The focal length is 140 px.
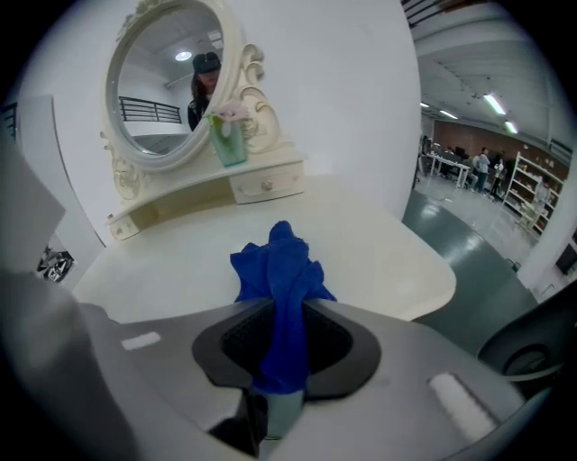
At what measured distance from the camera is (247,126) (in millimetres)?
295

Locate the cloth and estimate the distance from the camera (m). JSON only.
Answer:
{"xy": [278, 260], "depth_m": 0.115}

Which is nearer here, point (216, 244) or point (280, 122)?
point (216, 244)

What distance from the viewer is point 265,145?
344 millimetres

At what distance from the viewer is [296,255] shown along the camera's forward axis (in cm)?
12.0

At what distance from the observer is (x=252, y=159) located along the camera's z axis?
31.7 cm

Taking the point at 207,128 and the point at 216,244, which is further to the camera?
the point at 207,128

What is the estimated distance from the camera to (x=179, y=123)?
289 mm

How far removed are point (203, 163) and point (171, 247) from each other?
0.866ft

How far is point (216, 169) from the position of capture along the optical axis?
31.5 cm

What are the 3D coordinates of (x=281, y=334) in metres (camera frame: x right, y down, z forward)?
(-0.005, 0.082, 0.090)

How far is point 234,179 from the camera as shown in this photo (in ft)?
0.937

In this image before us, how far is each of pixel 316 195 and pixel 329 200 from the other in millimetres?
36

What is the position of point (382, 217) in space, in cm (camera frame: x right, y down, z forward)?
(16.6, -2.1, 21.1)

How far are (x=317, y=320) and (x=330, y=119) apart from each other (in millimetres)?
454

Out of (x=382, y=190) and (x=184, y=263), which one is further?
(x=382, y=190)

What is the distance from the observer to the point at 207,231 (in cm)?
24.9

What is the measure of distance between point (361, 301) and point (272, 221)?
0.185 metres
